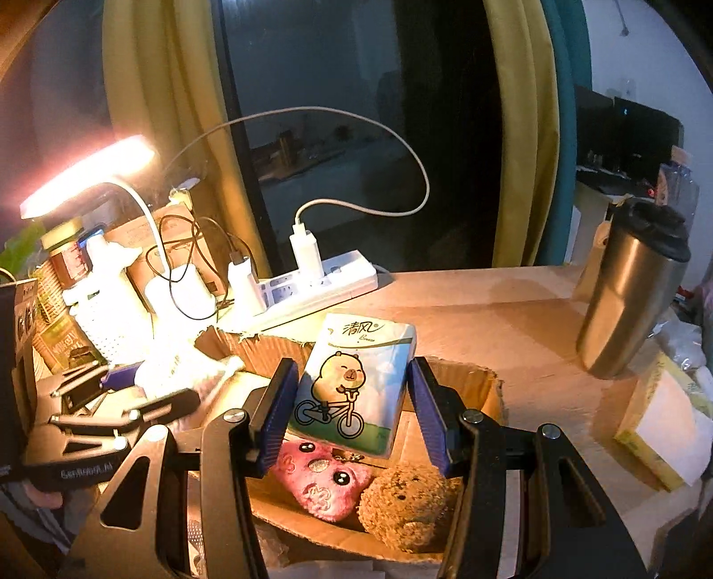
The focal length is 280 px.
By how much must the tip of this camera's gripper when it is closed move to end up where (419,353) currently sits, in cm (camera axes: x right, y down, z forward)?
(6.7, 2.7, 14.2)

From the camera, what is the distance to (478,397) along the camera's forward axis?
0.587ft

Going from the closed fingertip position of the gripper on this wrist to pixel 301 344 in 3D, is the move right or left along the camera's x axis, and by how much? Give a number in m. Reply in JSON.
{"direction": "left", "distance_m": 0.041}

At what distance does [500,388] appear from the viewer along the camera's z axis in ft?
0.50

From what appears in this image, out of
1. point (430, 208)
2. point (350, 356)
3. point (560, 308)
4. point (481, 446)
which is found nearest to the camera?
point (481, 446)

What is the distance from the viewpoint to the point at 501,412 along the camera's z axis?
138 millimetres

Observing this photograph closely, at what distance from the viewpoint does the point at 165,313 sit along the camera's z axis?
32.8cm

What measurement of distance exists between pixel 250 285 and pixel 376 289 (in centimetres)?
16.2

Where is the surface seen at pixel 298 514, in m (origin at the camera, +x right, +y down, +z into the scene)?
(-0.038, 0.158, 0.144)

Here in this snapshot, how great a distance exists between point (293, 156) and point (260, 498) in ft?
2.00

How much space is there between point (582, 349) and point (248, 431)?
30.1 cm

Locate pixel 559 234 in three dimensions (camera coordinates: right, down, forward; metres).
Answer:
(0.689, -0.191, 0.706)

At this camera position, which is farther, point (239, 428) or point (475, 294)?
point (475, 294)

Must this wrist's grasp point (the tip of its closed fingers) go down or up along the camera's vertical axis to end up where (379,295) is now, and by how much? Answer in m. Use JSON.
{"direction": "up", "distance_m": 0.031}

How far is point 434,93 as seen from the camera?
548 millimetres

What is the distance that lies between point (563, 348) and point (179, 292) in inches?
18.94

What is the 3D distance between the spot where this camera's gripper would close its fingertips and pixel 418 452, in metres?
0.12

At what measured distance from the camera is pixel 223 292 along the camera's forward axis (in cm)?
40.7

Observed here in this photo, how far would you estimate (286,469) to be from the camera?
163 mm

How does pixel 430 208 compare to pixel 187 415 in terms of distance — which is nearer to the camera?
pixel 187 415

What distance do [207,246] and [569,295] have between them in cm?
51.6

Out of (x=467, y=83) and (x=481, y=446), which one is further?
(x=467, y=83)

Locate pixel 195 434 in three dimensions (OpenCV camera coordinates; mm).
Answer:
(-51, 46, 69)

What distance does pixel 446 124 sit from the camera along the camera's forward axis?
59.3 cm

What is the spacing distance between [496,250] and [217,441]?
872 millimetres

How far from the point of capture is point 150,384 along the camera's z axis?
0.16 meters

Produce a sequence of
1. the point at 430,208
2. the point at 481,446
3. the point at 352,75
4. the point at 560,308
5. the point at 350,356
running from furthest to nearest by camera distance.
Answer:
1. the point at 430,208
2. the point at 352,75
3. the point at 560,308
4. the point at 350,356
5. the point at 481,446
